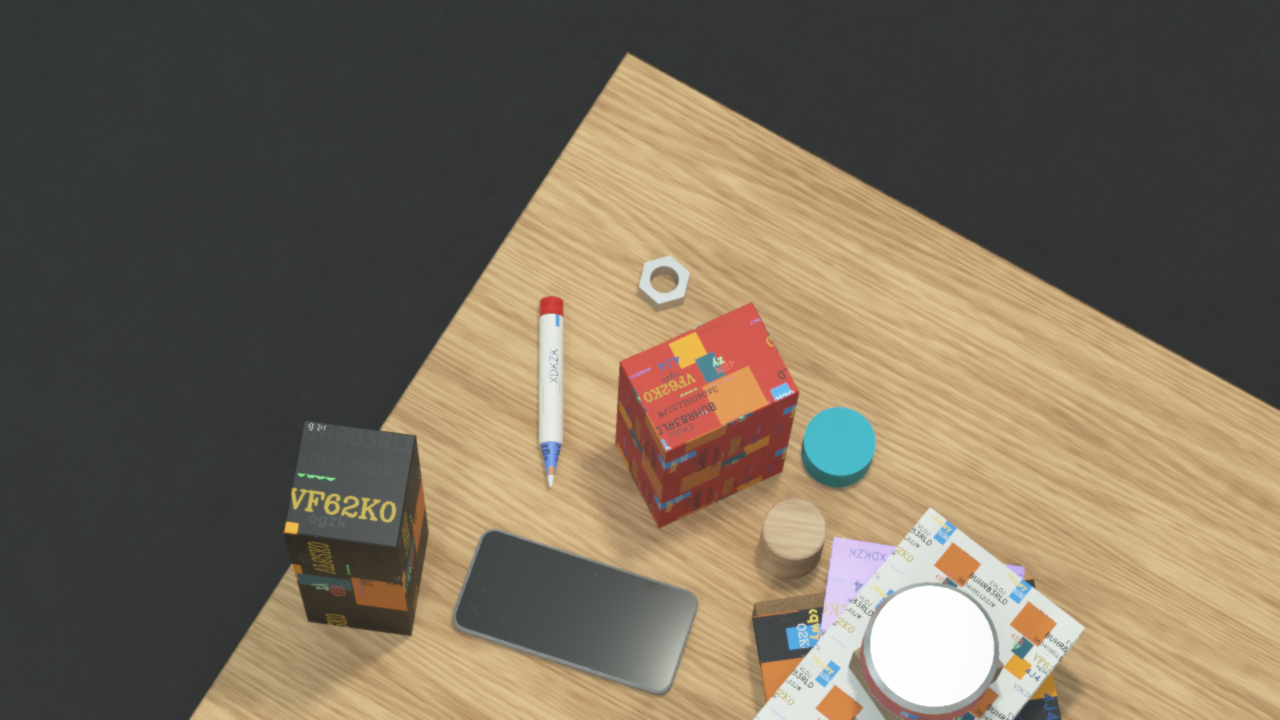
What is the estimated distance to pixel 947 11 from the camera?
3.209m

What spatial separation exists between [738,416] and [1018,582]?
222mm

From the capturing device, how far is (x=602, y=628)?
7.143 ft

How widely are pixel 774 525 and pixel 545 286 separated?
0.249 meters

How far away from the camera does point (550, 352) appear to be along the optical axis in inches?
87.94

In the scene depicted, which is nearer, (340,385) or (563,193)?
(563,193)

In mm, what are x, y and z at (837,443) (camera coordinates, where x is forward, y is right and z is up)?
(2205, 134, -57)

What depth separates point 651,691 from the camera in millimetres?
2165

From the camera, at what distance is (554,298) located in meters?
2.247

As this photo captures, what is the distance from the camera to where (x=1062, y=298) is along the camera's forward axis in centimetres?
227.4

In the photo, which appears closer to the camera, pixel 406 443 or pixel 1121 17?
pixel 406 443

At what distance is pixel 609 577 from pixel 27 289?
1.080 m

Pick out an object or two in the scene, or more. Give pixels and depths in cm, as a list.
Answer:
- marker (551, 381): 222.6 cm

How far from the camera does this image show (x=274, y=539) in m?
3.009

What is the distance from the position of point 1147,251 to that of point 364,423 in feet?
2.528

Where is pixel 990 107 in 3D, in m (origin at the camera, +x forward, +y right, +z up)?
(3.175, 0.343, 0.247)

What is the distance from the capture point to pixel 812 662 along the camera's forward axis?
2.095 m
